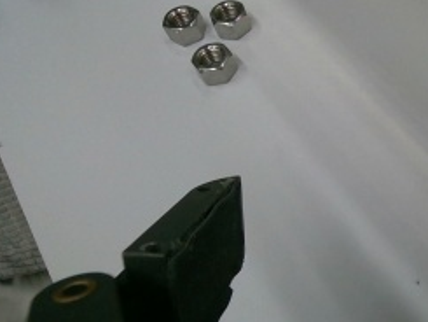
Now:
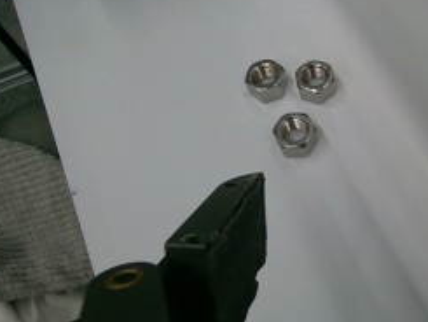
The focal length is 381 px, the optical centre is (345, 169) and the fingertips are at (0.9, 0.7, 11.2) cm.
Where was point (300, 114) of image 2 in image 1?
[216, 44]
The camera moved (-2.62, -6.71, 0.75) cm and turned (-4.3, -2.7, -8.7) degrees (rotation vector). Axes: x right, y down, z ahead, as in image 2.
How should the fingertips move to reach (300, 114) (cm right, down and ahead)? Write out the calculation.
Match in image 1: (216, 44)
Lens distortion: small
Without the rotation = (216, 44) rotated by (4.3, 2.7, 8.7) degrees = (255, -4)
Disparity in y = -4 - 114 = -118 px
Pixels from centre = -4 - 169 = -173 px
Depth = (focal length × move down - pixels from centre × move ahead) / disparity = (381 × (-6.71) - (-173) × 0.75) / (-118) = (-2556.51 - (-129.75)) / (-118) = -2426.76 / (-118) = 20.6 cm
Right of the camera = (x - centre x) × depth / focal length = (300 - 345) × 20.6 / 381 = -2.4 cm
Down from the camera = (y - centre y) × depth / focal length = (114 - 169) × 20.6 / 381 = -3.0 cm
Offset = (right, down, depth) - fingertips = (-2.4, -3.0, 20.6) - (0.9, 0.7, 11.2) = (-3.3, -3.7, 9.4) cm
Would the fingertips close on that exact spot? no
